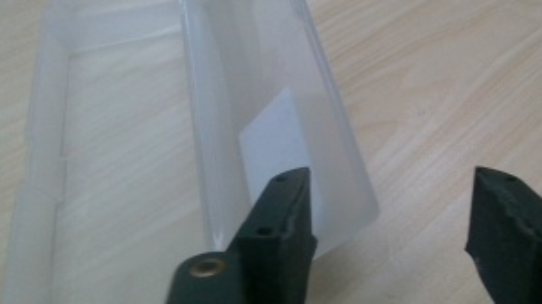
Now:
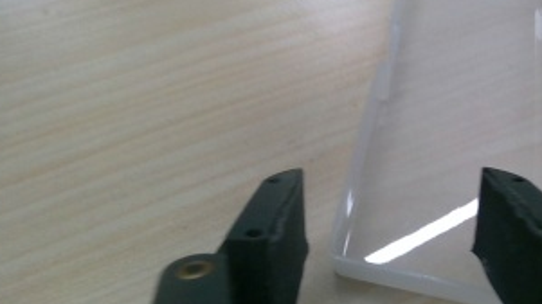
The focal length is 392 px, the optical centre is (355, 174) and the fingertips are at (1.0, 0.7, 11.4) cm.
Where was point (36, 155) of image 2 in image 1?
out of view
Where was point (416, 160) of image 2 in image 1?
[97, 247]
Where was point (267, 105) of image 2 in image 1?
out of view
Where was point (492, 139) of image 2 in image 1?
[162, 213]
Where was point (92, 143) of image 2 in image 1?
out of view
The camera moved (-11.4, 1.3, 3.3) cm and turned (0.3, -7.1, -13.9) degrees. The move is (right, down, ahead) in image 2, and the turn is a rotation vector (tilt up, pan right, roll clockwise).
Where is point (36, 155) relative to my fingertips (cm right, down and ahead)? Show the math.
Same point in image 1: out of view, so can't triangulate
Depth by eye ≈ 14.3 cm
Right of the camera = (x − centre x) × depth ÷ focal length = (36 − 355) × 14.3 ÷ 392 = -11.6 cm
Down from the camera = (y − centre y) × depth ÷ focal length = (155 − 174) × 14.3 ÷ 392 = -0.7 cm
From the fingertips = (right, down, depth) − fingertips = (-11.6, -0.7, 14.3) − (1.0, 0.7, 11.4) = (-12.6, -1.4, 2.9) cm
Would the fingertips close on that exact spot? no
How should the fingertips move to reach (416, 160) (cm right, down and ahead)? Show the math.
Same point in image 1: (97, 247)
Lens distortion: small
Corrected for the turn = (97, 247) rotated by (-0.3, 7.1, 13.9) degrees = (152, 190)
Disparity in x = 152 − 416 = -264 px
Pixels from centre = 152 − 355 = -203 px
Depth = (focal length × move right − pixels from centre × move ahead) ÷ disparity = (392 × (-11.4) − (-203) × 3.3) ÷ (-264) = (-4468.8 − (-669.9)) ÷ (-264) = -3798.9 ÷ (-264) = 14.4 cm
Right of the camera = (x − centre x) × depth ÷ focal length = (416 − 355) × 14.4 ÷ 392 = 2.2 cm
Down from the camera = (y − centre y) × depth ÷ focal length = (160 − 174) × 14.4 ÷ 392 = -0.5 cm
From the fingertips = (right, down, depth) − fingertips = (2.2, -0.5, 14.4) − (1.0, 0.7, 11.4) = (1.2, -1.2, 3.0) cm
Would the fingertips close on that exact spot? no
